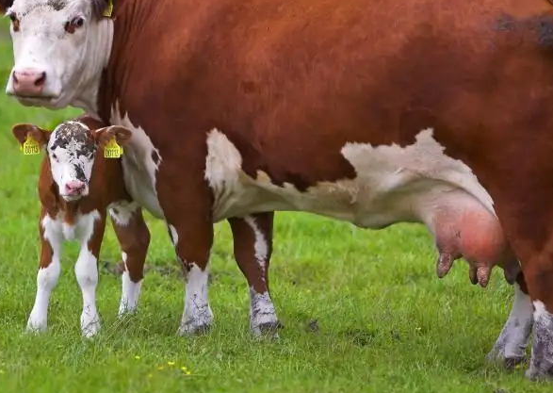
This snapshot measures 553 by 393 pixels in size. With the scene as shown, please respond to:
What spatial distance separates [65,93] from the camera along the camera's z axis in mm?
17580

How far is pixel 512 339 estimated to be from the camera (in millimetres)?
16507

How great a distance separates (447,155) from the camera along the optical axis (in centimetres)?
1566

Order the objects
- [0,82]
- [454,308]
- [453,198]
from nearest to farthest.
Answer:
[453,198] → [454,308] → [0,82]

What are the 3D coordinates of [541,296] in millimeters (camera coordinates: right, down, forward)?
(1302, 491, 15393)

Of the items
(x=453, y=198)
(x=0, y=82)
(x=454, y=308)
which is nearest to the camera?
(x=453, y=198)

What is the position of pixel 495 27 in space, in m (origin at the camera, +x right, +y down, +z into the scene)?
(1.08, -0.84, 15.50)

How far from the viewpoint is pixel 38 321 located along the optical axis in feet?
56.5

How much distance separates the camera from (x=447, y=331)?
17.9m

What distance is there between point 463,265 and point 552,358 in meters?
5.78

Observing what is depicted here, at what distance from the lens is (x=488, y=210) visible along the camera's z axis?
617 inches

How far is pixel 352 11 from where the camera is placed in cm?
1654

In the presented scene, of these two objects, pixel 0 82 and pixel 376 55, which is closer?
pixel 376 55

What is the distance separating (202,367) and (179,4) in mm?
3090

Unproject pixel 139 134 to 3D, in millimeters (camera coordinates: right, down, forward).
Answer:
(-766, -348, 17508)

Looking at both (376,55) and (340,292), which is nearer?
(376,55)

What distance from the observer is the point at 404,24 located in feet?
52.5

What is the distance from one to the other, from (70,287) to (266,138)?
3401mm

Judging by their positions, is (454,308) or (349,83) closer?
(349,83)

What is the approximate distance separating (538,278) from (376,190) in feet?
4.30

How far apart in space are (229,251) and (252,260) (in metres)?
4.32

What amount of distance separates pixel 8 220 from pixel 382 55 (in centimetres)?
712

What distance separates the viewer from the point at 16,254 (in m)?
20.9
